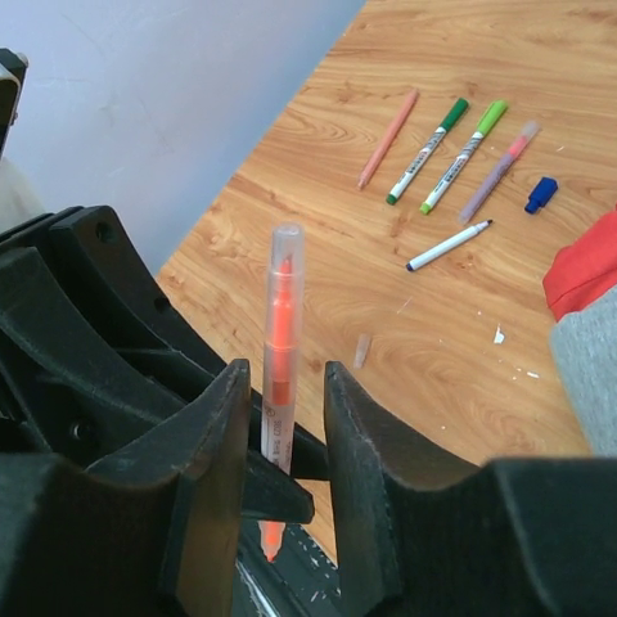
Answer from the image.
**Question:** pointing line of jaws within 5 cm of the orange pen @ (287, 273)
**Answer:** Yes.

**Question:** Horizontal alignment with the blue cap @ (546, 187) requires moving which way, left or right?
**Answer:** right

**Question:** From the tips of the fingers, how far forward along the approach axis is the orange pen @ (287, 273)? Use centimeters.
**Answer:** 0.7

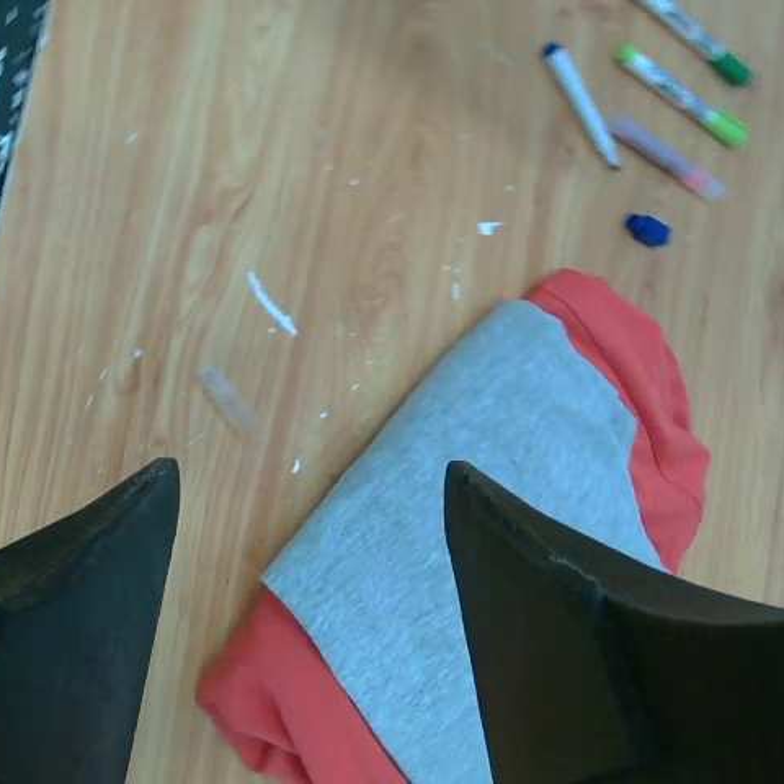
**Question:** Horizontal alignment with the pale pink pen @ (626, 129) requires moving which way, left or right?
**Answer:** right

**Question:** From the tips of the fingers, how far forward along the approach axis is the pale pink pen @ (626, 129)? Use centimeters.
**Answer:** 28.7

